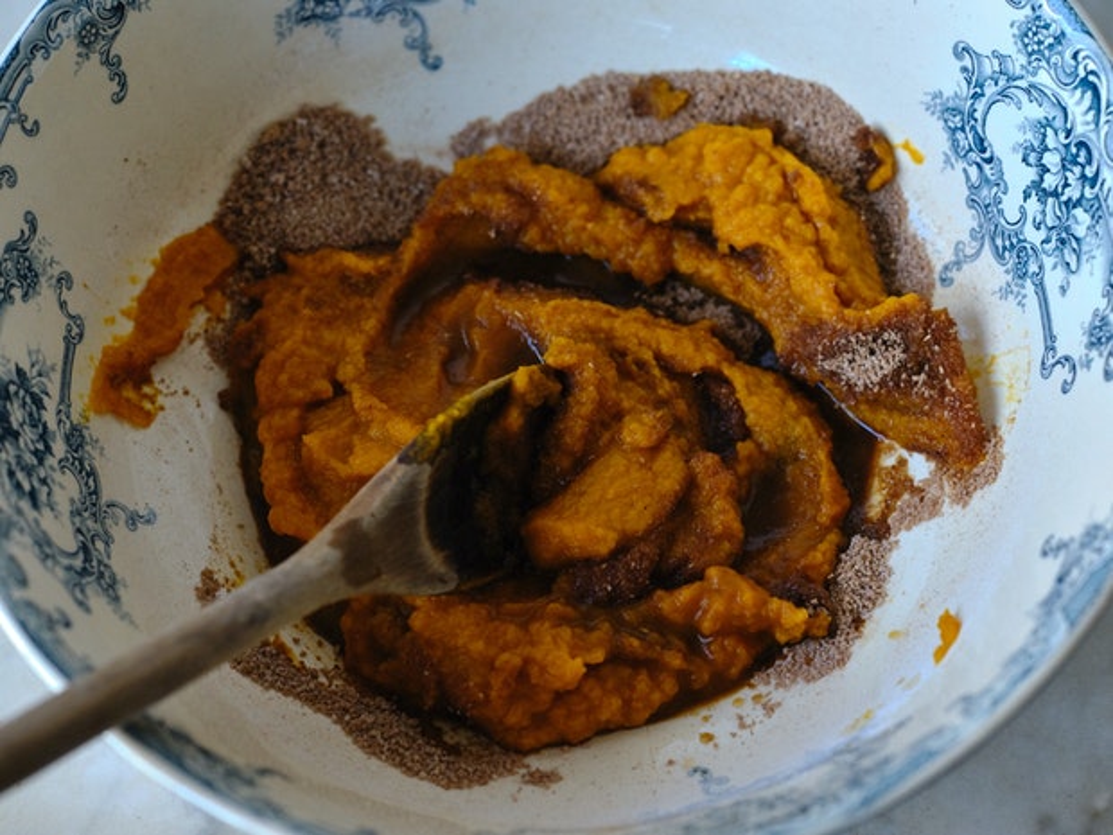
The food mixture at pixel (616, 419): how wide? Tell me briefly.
About 22.4 centimetres, judging by the image.
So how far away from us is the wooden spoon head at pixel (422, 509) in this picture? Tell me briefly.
Close to 40.9 centimetres.
